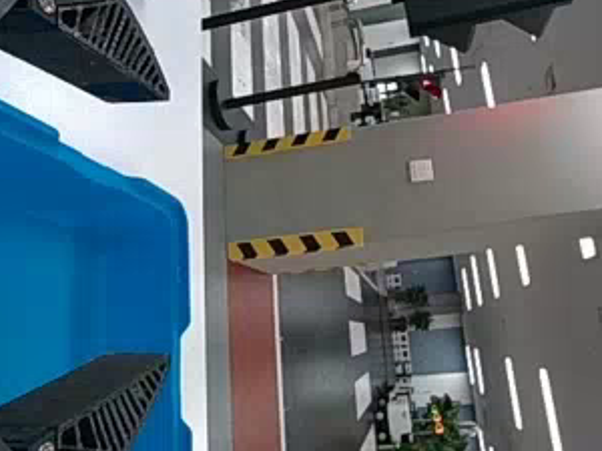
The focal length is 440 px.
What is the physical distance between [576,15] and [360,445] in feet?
18.983

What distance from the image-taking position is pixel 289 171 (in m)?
2.568

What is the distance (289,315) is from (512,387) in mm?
4155

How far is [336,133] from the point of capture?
2.557m

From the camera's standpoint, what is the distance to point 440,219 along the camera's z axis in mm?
2278

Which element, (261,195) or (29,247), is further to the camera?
(261,195)

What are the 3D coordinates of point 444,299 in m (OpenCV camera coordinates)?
(2.915, 1.507, 8.656)

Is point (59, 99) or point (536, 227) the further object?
point (536, 227)

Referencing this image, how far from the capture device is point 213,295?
2.327 metres

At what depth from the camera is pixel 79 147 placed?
0.412 meters

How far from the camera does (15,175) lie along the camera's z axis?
0.959 feet

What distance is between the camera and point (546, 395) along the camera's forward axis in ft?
15.802

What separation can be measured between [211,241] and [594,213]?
202.2 cm

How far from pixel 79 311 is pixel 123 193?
11.2cm

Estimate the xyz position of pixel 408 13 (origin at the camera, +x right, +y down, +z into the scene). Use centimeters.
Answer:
(47.9, -94.7, 189.9)

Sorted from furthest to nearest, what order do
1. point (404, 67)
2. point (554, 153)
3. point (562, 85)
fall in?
point (404, 67), point (562, 85), point (554, 153)

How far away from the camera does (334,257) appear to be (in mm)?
2677

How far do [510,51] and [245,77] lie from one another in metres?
3.698

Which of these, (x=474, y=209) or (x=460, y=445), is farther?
(x=460, y=445)

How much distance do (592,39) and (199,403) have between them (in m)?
4.034

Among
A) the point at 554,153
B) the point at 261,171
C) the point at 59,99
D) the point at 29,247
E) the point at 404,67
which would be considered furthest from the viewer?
the point at 404,67

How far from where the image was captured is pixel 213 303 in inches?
91.02

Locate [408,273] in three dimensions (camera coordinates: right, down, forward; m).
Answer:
(2.248, 1.006, 8.971)
